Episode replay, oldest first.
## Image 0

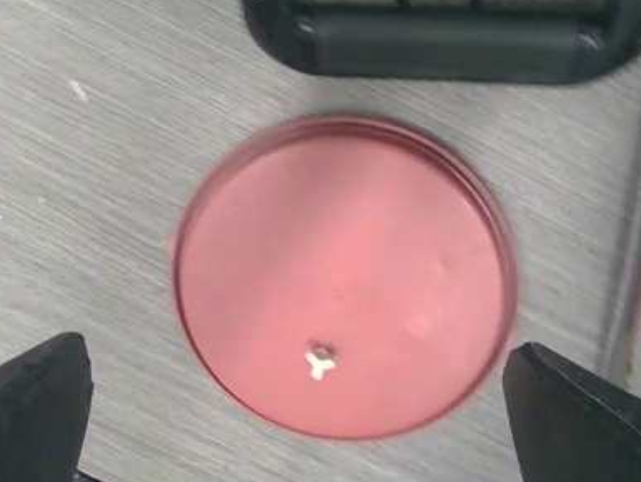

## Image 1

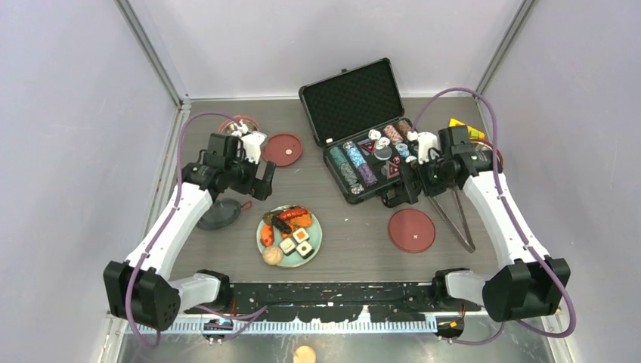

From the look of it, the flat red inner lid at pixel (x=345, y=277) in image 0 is 11.4in from the camera.
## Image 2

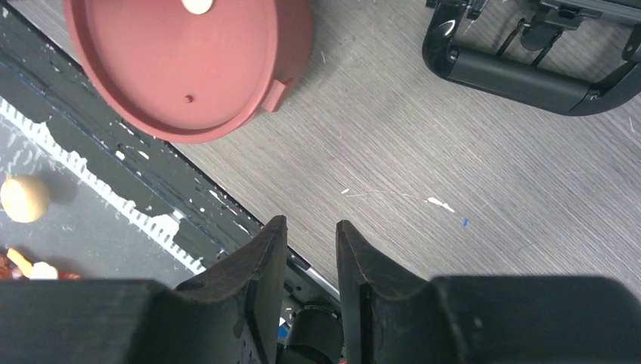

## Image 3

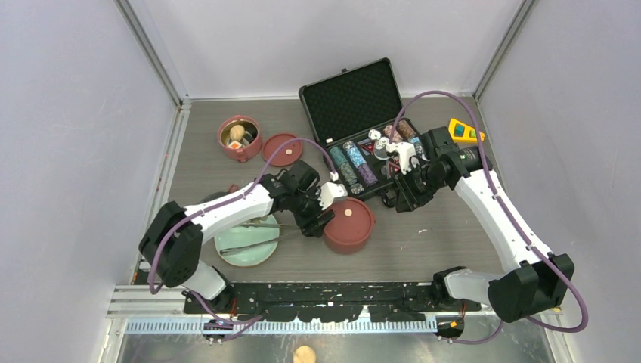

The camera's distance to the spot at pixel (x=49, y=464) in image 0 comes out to 4.8in.
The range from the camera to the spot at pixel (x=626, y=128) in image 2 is 9.5in.
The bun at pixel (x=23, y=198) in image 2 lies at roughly 15.4in from the camera.
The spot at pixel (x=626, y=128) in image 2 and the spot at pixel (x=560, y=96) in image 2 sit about 2.6in from each other.
